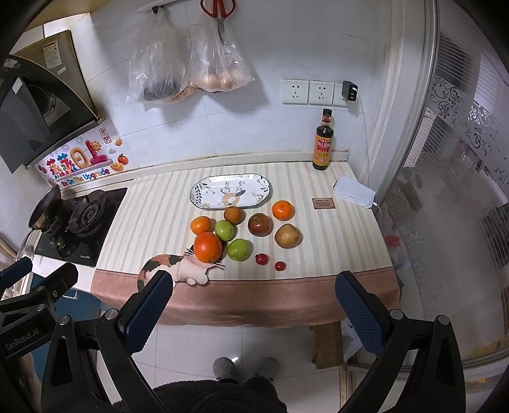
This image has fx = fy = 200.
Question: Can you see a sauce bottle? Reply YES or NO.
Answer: YES.

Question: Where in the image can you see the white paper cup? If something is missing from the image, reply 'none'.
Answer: none

